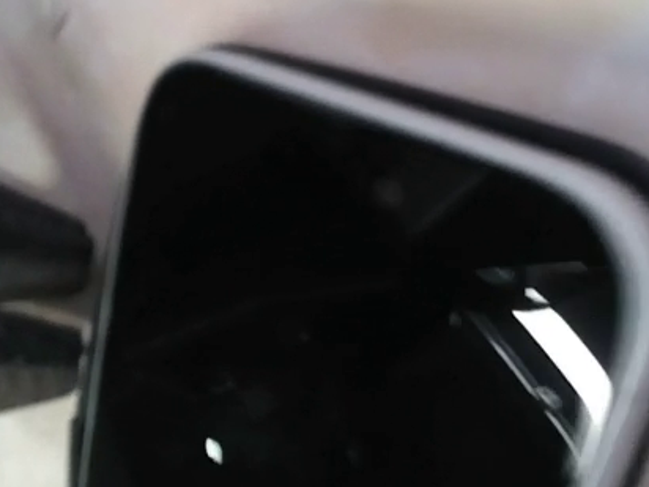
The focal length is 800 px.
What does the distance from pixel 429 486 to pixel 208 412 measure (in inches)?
1.36

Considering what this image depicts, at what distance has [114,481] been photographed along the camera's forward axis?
0.12 m

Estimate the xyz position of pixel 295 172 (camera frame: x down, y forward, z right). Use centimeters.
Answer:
(-0.9, 10.7, -0.4)

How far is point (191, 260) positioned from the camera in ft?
0.37

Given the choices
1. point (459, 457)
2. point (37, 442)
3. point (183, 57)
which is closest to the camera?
point (459, 457)

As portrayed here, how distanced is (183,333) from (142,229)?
0.02 meters

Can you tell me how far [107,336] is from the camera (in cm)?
11.7

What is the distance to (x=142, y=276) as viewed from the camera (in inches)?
4.48

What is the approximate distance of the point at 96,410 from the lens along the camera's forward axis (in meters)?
0.12

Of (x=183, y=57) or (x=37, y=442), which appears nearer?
(x=183, y=57)

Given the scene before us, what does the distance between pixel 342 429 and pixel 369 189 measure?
3.2 cm

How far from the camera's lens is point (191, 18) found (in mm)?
118

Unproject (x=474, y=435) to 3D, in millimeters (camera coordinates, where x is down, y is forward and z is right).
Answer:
(23, 94, 18)

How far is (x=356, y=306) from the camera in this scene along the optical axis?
0.10 metres

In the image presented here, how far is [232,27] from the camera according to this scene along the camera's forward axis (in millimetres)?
115

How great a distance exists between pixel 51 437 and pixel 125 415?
2.8 centimetres

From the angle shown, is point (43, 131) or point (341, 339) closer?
point (341, 339)

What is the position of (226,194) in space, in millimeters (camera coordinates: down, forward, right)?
(-7, 110, -13)

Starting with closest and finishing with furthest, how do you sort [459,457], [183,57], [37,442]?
[459,457] → [183,57] → [37,442]

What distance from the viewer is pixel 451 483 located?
9.6cm

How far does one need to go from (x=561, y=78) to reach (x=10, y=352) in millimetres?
80
